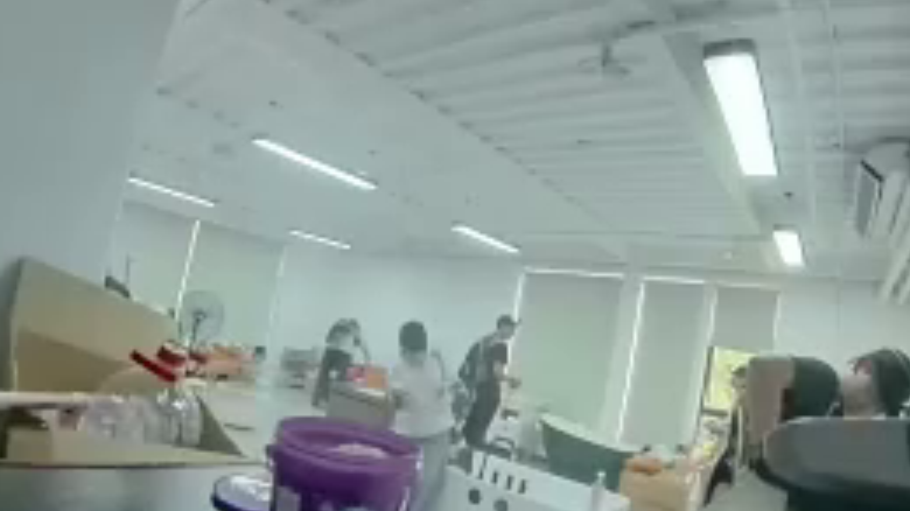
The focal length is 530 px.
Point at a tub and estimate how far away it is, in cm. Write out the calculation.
Position in the image: (344, 491)
Endpoints: (274, 493), (411, 493)
Span in the image = 411 - 274 = 137 px
True span ≈ 13.8 cm
Depth = focal length * true span / span in the image = 530 * 13.8 / 137 = 53.4 cm
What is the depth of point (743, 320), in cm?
440.6
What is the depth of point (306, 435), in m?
0.617
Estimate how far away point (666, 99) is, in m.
2.688
